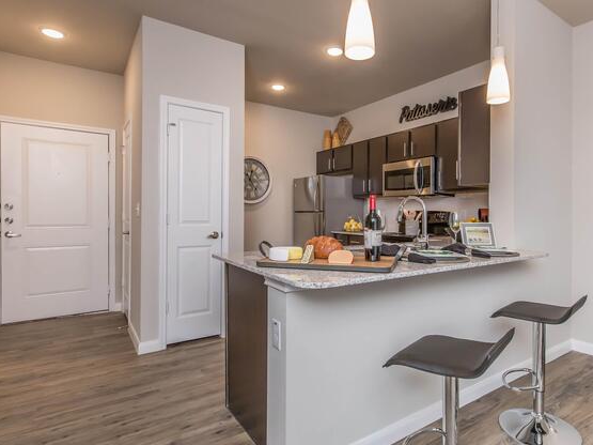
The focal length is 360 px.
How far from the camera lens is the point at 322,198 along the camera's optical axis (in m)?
4.98

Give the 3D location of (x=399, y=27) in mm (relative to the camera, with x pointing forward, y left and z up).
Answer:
(3082, -883, 1675)

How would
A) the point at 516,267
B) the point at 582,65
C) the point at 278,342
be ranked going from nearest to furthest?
the point at 278,342 → the point at 516,267 → the point at 582,65

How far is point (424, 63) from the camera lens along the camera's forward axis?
382 cm

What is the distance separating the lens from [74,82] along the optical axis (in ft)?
13.4

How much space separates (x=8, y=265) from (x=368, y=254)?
395 cm

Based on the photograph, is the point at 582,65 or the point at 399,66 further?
the point at 399,66

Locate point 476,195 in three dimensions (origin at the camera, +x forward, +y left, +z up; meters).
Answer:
(3.97, -2.00, 0.30)

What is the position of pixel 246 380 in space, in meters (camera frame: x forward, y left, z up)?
(1.88, 0.26, -0.81)

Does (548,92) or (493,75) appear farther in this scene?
(548,92)

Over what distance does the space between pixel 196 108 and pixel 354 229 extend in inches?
99.8

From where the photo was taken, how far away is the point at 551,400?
7.23 feet

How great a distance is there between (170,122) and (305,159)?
9.44ft

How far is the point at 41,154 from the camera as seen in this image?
399 centimetres

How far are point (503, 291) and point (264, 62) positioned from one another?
316cm

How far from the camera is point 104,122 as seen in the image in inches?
167

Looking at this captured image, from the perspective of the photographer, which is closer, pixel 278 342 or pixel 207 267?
pixel 278 342

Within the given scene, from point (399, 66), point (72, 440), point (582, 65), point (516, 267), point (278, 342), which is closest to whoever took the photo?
point (278, 342)

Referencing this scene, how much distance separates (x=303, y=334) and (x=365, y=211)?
4.08m

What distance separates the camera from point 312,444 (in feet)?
5.09

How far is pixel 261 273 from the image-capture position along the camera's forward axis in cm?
154

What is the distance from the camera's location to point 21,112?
3.88m

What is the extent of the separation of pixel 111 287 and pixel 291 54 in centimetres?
330
